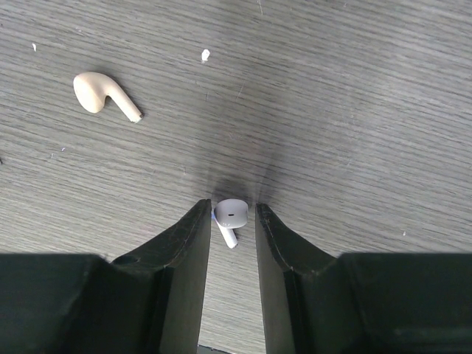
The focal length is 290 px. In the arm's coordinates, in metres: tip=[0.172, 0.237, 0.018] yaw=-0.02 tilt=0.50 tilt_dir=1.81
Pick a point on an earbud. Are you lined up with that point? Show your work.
Earbud: pixel (230, 212)
Where the gripper would land: (231, 211)
Gap right in the image ≈ 0.000 m
Gap up in the image ≈ 0.000 m
Image right, in the arm's axes = (cos(yaw), sin(yaw)) = (cos(-0.02), sin(-0.02)) = (1.000, -0.020)
Image up, in the arm's axes = (-sin(yaw), cos(yaw)) = (0.020, 1.000)
Move = gap right × image right + gap up × image up = 0.000 × (1.000, -0.020) + 0.000 × (0.020, 1.000) = (0.000, 0.000) m
Target = tip + move = (0.172, 0.237) + (0.000, 0.000) = (0.172, 0.237) m
Distance to move = √(0.000² + 0.000²) = 0.000 m
Lined up (within 0.02 m)? 0.000 < 0.02, so yes
